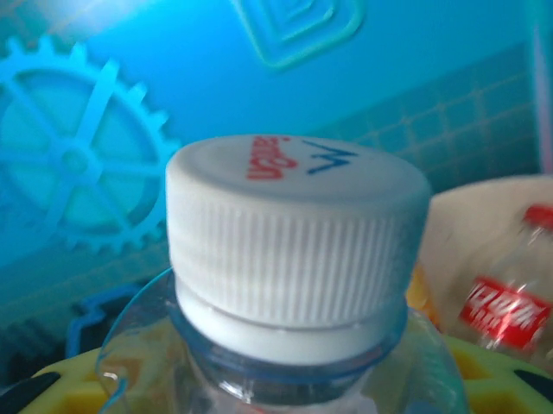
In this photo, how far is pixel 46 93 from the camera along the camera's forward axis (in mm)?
391

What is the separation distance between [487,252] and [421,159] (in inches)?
4.97

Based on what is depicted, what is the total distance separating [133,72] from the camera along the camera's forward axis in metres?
0.37

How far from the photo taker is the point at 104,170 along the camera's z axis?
0.44 meters

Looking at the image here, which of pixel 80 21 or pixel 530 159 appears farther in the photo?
pixel 530 159

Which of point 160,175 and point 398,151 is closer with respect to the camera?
point 398,151

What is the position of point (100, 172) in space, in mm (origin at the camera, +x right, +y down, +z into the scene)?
(-231, -50, 438)

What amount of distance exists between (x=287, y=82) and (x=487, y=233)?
271mm

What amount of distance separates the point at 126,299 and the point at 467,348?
57.0cm

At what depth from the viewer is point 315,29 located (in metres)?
0.34

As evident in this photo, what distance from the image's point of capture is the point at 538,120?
0.36 m

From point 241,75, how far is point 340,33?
0.11 m

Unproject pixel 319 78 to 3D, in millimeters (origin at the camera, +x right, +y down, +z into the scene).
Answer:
(44, -141, 361)

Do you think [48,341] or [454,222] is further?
[48,341]

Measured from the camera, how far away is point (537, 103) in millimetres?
354

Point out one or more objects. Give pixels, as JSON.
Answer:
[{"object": "white cap", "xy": [298, 237]}]

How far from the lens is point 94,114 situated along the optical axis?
39.9 cm

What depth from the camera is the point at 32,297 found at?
563 mm
